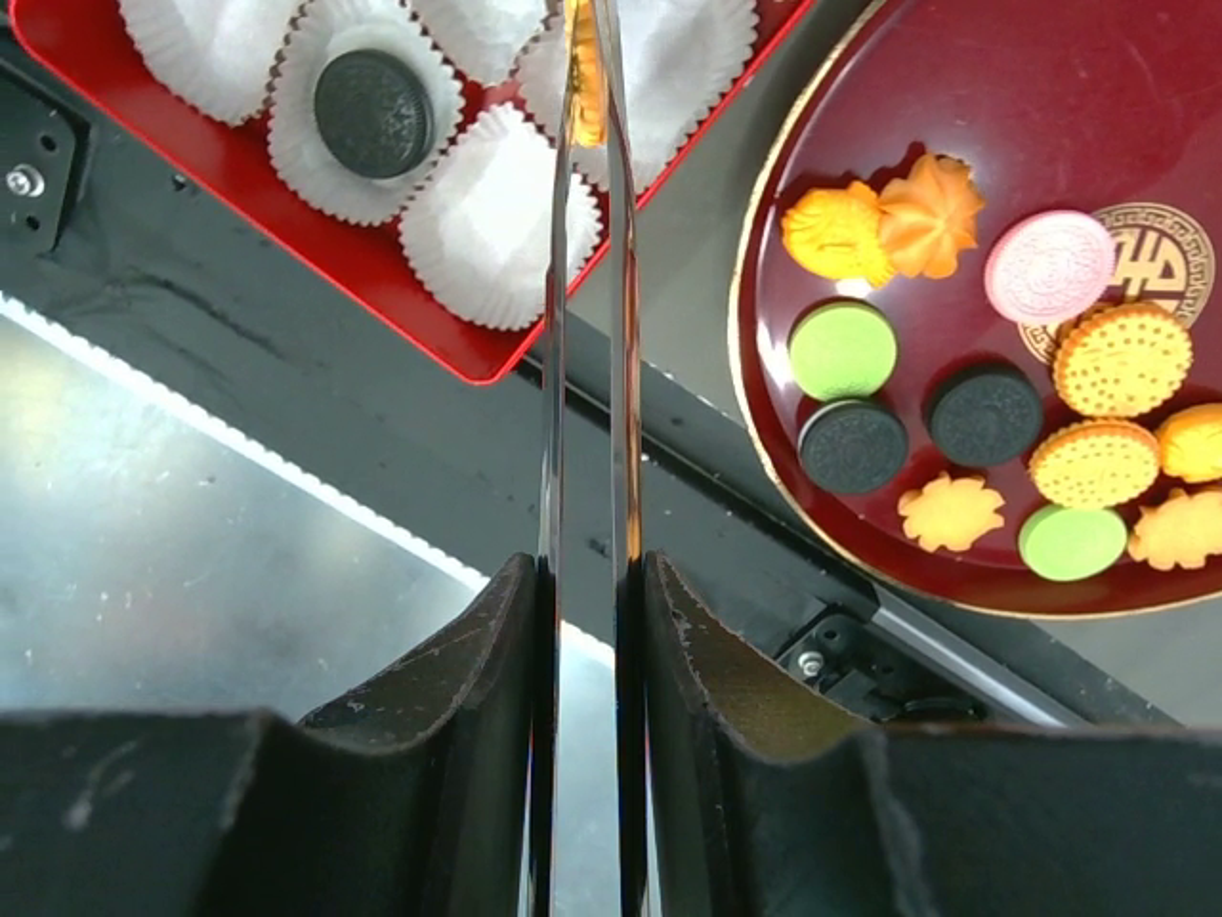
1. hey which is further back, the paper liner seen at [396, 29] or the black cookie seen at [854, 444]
The black cookie is the farther one.
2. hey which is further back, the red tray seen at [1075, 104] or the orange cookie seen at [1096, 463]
The orange cookie is the farther one.
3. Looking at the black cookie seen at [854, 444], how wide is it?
Best guess: 4.6 centimetres.
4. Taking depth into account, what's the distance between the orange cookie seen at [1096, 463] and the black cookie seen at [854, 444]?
Close to 10.2 centimetres.
